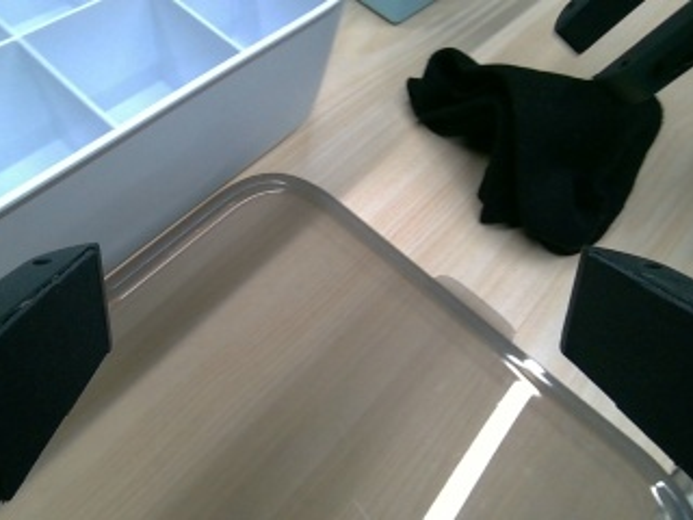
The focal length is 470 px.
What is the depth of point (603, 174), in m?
0.247
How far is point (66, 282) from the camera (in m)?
0.077
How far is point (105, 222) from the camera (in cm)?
16.2
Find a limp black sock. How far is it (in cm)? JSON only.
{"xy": [546, 141], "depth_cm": 23.5}
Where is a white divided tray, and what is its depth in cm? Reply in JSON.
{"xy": [202, 120], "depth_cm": 16.5}
